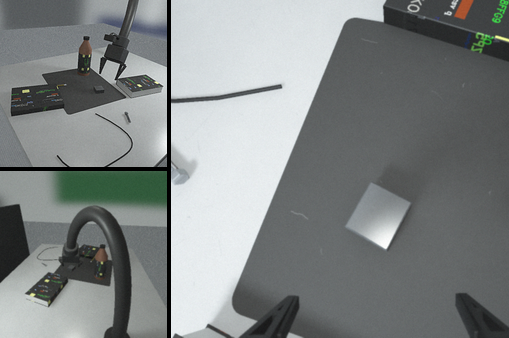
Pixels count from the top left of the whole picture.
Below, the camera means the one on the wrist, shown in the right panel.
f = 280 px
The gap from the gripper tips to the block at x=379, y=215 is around 7 centimeters.
